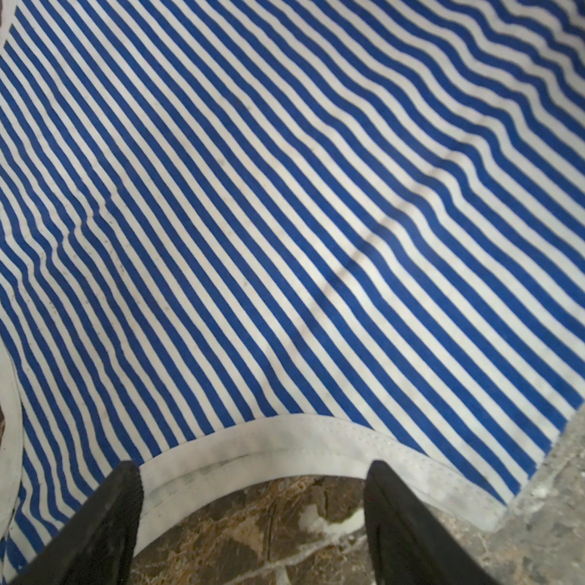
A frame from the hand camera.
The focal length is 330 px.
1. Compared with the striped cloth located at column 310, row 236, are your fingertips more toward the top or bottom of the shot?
bottom
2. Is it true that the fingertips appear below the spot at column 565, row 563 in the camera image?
no
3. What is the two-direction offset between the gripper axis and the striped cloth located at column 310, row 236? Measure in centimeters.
right: 2.8 centimeters / up: 3.9 centimeters
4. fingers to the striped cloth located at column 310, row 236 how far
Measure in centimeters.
10.0 centimeters
